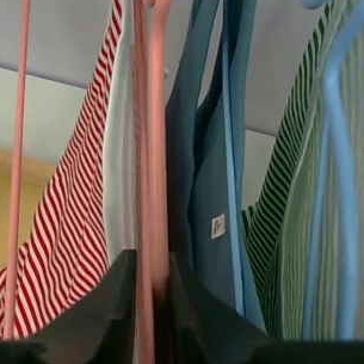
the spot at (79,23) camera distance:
55cm.
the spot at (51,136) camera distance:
63cm.
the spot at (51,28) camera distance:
57cm.
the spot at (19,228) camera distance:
56cm.
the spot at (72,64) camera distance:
63cm.
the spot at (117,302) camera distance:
10cm.
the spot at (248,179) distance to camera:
63cm.
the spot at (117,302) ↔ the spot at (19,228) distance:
50cm.
